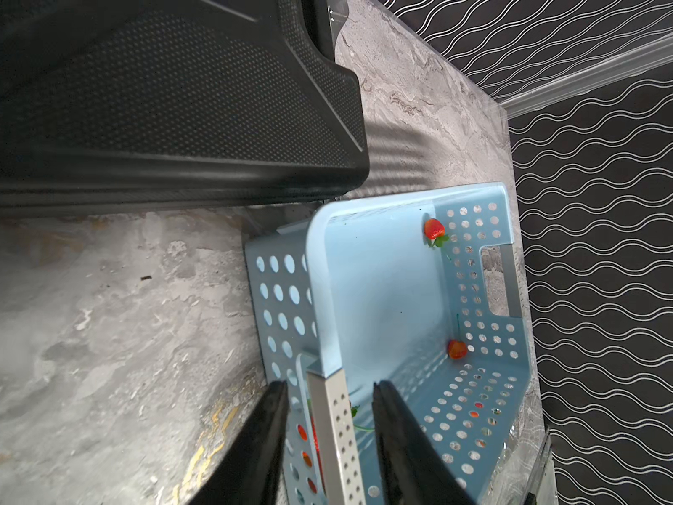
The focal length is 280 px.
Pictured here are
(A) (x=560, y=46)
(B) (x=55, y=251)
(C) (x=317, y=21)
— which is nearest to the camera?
(B) (x=55, y=251)

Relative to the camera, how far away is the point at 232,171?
114mm

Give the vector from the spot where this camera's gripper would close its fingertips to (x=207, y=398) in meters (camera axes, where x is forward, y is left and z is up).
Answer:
(0.066, 0.073, -0.030)

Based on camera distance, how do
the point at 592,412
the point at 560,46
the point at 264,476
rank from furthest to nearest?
the point at 592,412
the point at 560,46
the point at 264,476

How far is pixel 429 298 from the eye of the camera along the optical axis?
33.8 cm

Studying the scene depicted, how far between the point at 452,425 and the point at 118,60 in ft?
1.083

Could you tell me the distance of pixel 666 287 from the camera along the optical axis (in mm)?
553

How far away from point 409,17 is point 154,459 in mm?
513

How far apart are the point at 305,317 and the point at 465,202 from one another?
0.261 metres

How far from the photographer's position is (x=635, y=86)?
1.862ft

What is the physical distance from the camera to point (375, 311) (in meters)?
0.268

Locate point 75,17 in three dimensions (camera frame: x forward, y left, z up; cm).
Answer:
(8.1, 7.7, 6.5)

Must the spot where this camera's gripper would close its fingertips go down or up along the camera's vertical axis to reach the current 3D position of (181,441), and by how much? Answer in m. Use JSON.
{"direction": "down", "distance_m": 0.046}

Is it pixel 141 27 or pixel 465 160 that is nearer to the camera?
pixel 141 27

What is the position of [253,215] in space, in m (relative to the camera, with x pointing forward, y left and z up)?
(0.188, 0.055, 0.024)

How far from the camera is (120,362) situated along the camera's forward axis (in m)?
0.136

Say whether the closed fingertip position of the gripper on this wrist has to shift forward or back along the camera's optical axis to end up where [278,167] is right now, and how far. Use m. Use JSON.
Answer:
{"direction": "forward", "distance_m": 0.031}

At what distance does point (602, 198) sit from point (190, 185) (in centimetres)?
81.7

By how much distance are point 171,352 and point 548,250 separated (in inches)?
31.87

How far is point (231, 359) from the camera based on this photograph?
17.3 cm

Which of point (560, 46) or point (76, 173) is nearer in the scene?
point (76, 173)

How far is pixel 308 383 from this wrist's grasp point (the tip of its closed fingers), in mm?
49

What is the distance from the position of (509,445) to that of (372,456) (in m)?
0.408

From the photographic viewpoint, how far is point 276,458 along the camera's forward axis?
8.4 centimetres

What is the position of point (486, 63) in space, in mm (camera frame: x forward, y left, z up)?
(526, -286, 336)

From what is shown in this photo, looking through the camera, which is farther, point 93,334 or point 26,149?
point 93,334

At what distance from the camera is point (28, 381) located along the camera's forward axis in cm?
11.5
